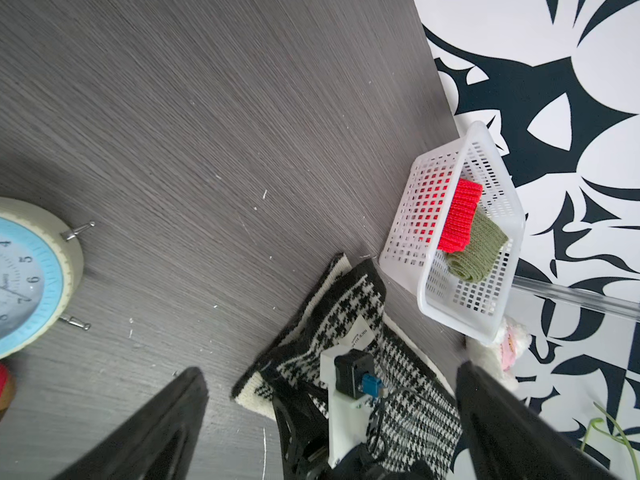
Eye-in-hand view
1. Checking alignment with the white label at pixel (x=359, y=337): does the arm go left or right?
Right
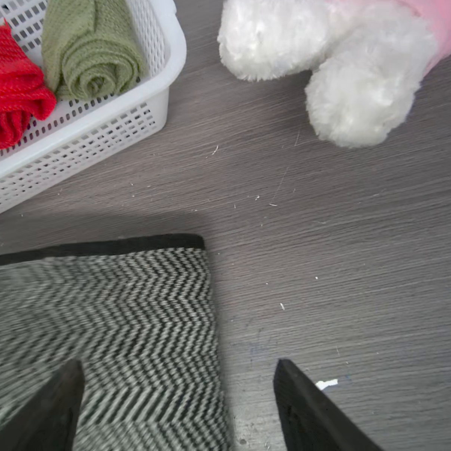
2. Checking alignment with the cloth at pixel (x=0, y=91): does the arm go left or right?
Left
